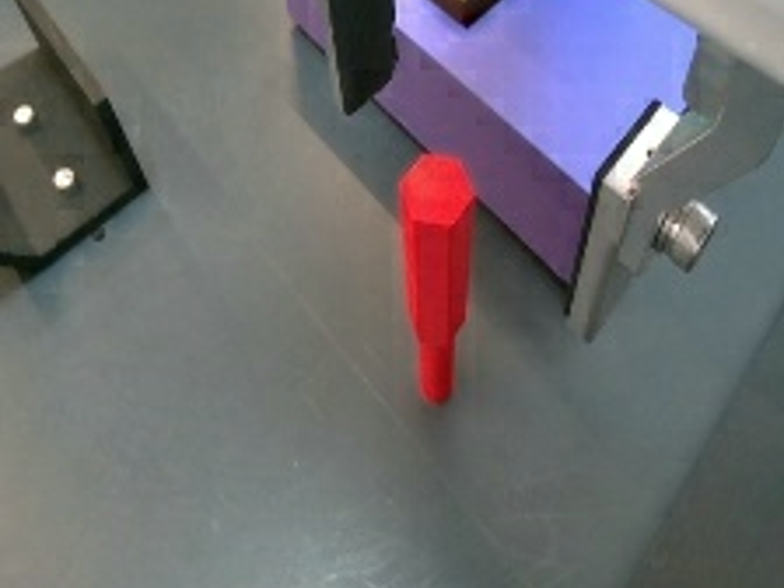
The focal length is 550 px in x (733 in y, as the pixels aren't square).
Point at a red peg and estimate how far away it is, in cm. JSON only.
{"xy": [435, 194], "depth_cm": 16.2}
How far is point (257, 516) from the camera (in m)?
0.222
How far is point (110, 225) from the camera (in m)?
0.283
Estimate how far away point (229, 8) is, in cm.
35.8
